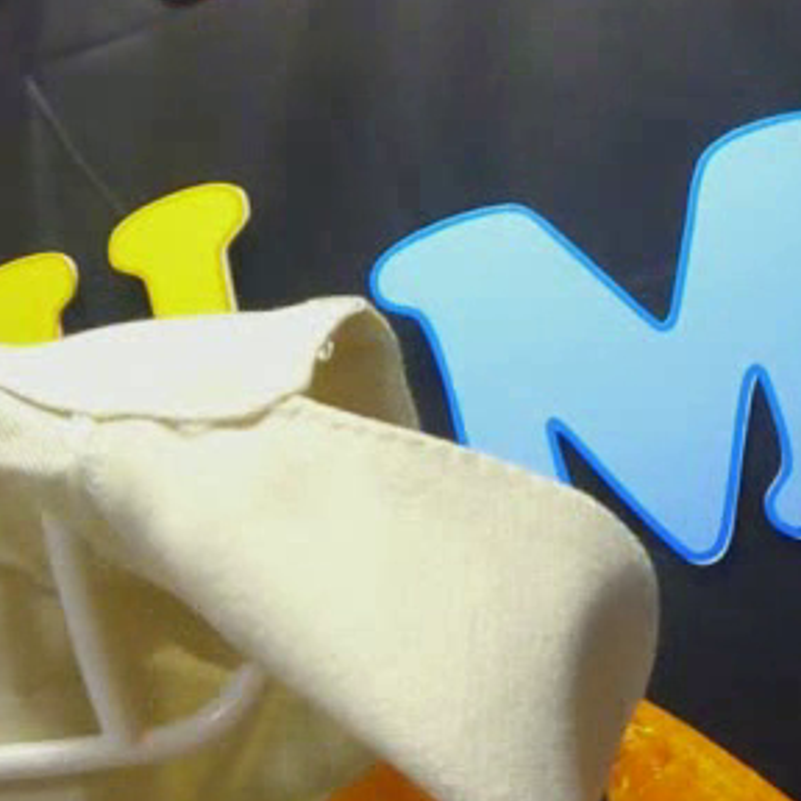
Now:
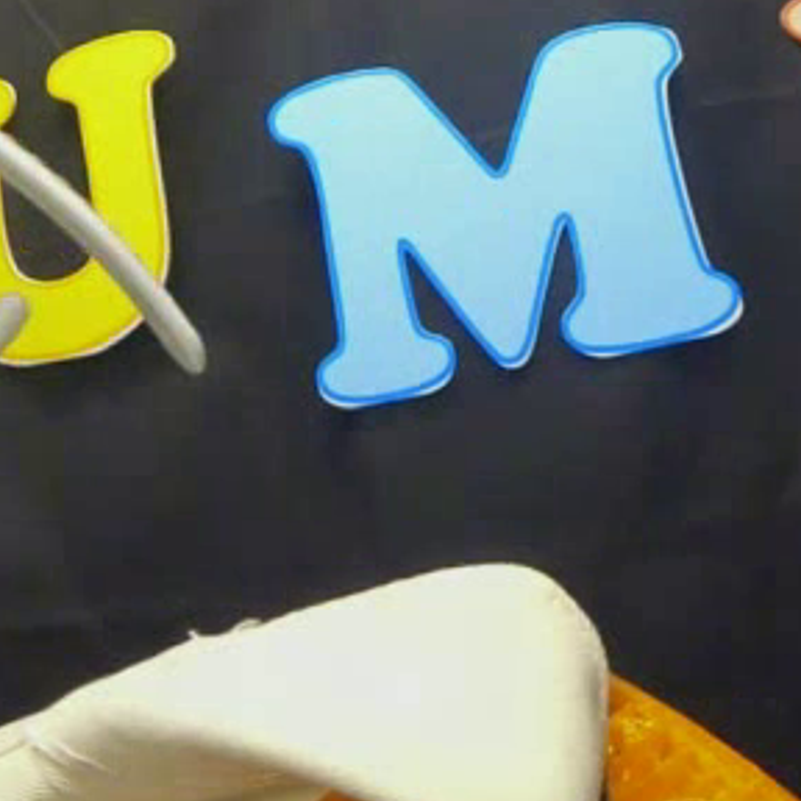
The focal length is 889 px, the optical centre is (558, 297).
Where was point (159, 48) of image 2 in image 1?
[233, 203]
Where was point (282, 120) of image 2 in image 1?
[388, 282]
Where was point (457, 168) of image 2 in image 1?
[611, 320]
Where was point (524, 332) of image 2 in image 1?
[719, 518]
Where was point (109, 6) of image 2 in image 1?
[172, 157]
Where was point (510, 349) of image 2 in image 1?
[703, 541]
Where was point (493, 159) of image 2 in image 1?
[656, 306]
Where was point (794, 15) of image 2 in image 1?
out of view
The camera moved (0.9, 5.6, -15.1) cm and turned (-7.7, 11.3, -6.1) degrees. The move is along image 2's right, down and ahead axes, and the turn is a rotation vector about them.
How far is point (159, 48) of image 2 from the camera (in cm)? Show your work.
Match in image 1: (233, 203)
Lens distortion: too large to triangulate
Estimated depth ~ 70.2 cm
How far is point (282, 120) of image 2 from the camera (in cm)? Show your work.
Match in image 1: (388, 282)
Lens distortion: too large to triangulate
Estimated depth ~ 69.9 cm
